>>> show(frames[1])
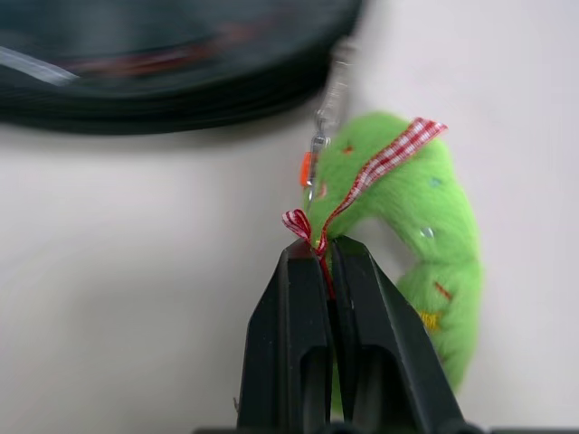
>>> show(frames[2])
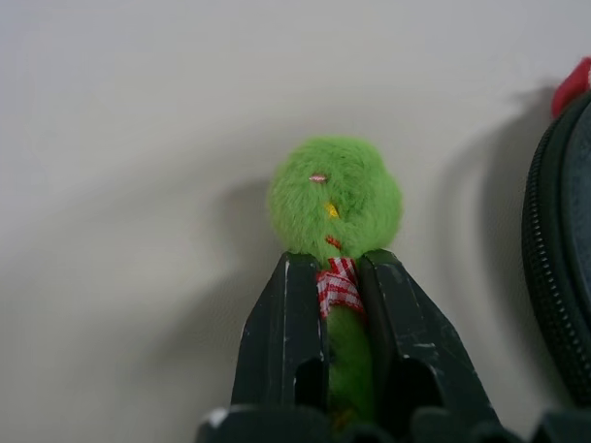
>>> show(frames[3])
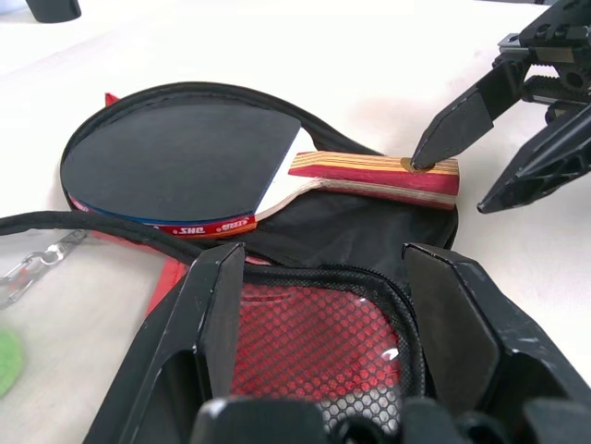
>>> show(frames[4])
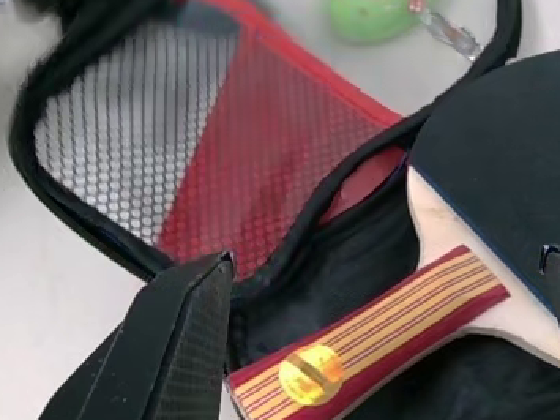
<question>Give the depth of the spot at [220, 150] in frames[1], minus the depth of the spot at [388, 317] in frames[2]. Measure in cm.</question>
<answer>4.6 cm</answer>
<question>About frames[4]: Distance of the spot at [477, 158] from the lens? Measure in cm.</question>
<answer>25.7 cm</answer>
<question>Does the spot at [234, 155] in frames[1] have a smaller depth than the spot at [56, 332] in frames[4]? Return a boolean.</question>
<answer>true</answer>
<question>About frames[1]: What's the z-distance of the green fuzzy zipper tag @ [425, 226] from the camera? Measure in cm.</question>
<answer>9.0 cm</answer>
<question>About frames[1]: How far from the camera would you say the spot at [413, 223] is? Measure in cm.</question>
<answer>9.1 cm</answer>
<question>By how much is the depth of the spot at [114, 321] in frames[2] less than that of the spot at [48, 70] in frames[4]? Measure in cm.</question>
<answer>22.9 cm</answer>
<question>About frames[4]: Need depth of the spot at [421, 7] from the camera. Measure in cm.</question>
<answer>33.5 cm</answer>
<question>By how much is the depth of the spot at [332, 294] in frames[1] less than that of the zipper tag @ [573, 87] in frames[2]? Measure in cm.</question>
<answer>5.5 cm</answer>
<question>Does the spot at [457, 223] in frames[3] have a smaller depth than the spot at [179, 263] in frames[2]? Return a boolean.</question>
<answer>false</answer>
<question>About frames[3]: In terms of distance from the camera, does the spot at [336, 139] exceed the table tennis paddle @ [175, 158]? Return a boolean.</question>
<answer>true</answer>
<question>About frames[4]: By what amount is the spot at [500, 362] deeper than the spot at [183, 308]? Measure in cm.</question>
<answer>13.6 cm</answer>
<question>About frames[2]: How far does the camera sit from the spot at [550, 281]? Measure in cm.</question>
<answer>9.2 cm</answer>
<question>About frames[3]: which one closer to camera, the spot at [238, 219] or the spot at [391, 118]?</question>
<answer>the spot at [238, 219]</answer>
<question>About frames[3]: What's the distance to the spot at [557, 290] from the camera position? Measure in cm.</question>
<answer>18.7 cm</answer>
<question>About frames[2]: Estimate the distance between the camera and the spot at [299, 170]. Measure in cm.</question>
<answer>9.8 cm</answer>
